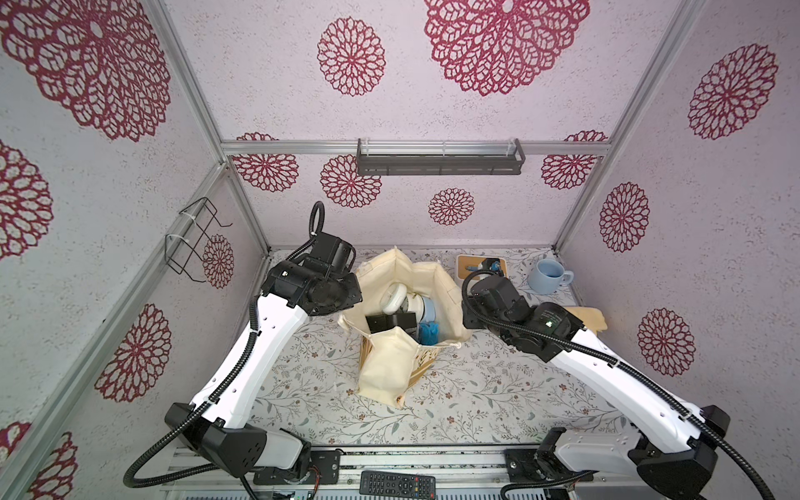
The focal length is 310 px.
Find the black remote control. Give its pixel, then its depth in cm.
(417, 486), 71.9 cm
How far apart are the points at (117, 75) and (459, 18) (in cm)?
73.5
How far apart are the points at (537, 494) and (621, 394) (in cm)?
45.5
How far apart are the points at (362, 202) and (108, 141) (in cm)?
67.8
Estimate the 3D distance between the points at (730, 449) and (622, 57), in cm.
88.2
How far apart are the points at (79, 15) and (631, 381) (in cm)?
106.8
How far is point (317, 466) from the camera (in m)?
0.753
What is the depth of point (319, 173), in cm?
103.1
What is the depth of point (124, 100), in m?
0.630
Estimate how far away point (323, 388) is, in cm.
88.5
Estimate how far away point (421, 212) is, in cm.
116.1
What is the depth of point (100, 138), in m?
0.582
